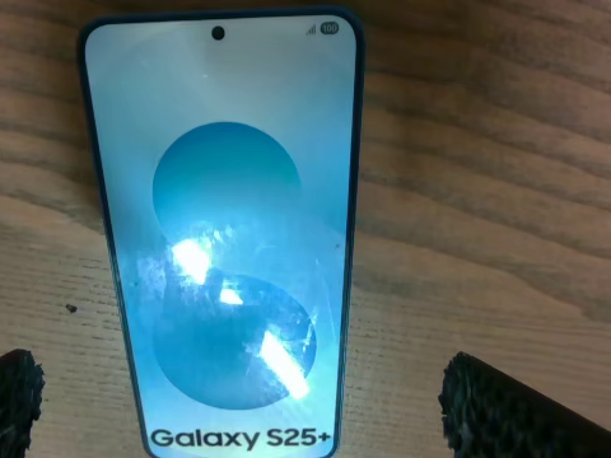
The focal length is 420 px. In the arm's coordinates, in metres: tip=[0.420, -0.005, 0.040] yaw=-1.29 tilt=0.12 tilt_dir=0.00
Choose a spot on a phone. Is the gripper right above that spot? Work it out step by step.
Phone: pixel (223, 90)
Going straight down, the gripper lands at: (238, 293)
Offset right in the picture: about -0.004 m
Offset up in the picture: about 0.062 m
Picture right, in the arm's axes = (cos(yaw), sin(yaw)) = (cos(-1.29), sin(-1.29)) = (0.277, -0.961)
Picture up, in the arm's axes = (-sin(yaw), cos(yaw)) = (0.961, 0.277)
Move = offset right * picture right + offset up * picture up = -0.004 * (0.277, -0.961) + 0.062 * (0.961, 0.277) = (0.058, 0.021) m
Target = tip + move = (0.420, -0.005) + (0.058, 0.021) = (0.478, 0.016) m
Distance to move = sqrt(0.058^2 + 0.021^2) = 0.062 m
Lined up (within 0.02 m)? 0.062 >= 0.02, so no
